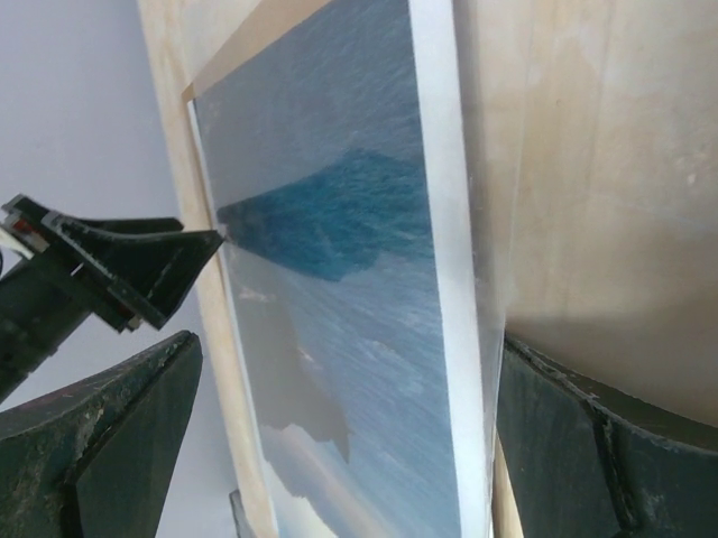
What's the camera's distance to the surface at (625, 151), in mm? Around 102 millimeters.
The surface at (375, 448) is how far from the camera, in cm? Around 23.4 centimeters.
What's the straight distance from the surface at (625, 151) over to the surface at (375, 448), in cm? Around 18.0 centimeters.
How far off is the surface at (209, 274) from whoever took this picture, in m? Around 0.469 meters.
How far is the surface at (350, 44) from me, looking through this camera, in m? Around 0.175 meters.
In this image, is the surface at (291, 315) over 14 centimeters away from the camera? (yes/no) Yes.
